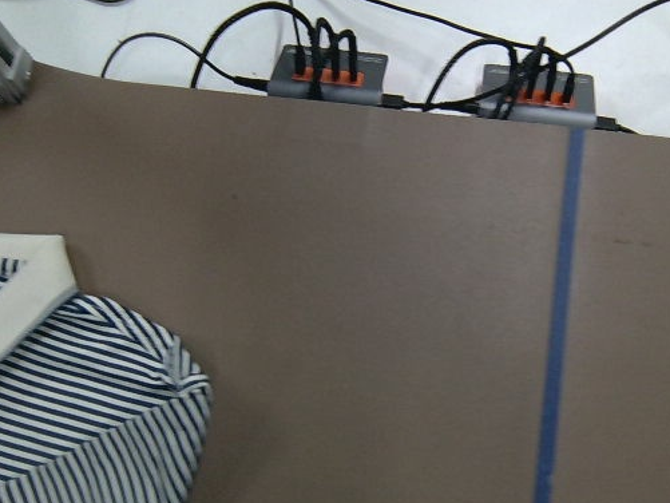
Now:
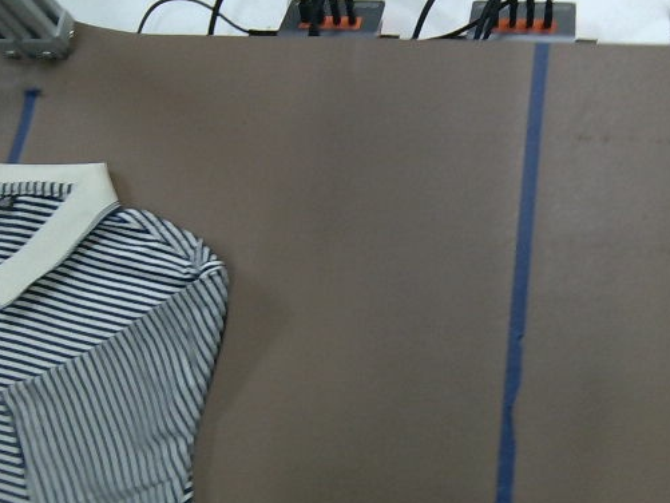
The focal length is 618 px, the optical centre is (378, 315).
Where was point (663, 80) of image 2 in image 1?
out of view
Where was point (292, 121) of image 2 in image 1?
[288, 199]
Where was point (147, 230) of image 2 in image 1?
[112, 323]
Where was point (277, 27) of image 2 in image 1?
[267, 76]
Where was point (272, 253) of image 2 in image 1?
[262, 358]
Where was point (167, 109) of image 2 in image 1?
[139, 174]
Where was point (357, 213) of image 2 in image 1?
[364, 315]
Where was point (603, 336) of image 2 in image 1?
[646, 477]
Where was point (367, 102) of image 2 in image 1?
[376, 183]
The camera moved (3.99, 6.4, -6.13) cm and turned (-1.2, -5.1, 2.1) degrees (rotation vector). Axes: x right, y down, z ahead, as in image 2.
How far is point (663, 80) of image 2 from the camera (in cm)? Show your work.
Same point in image 1: out of view, so can't triangulate
Estimated depth ≈ 43.3 cm
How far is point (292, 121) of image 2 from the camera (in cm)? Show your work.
Same point in image 1: (288, 199)
Lens distortion: small
Corrected for the turn = (288, 199) rotated by (1.2, 5.1, -2.1) degrees = (339, 189)
Disparity in y = 189 − 121 = 68 px
Pixels from centre = 189 − 315 = -126 px
Depth = (focal length × move down − pixels from centre × move ahead) ÷ disparity = (618 × 6.4 − (-126) × (-6.13)) ÷ 68 = (3955.2 − 772.38) ÷ 68 = 3182.82 ÷ 68 = 46.8 cm
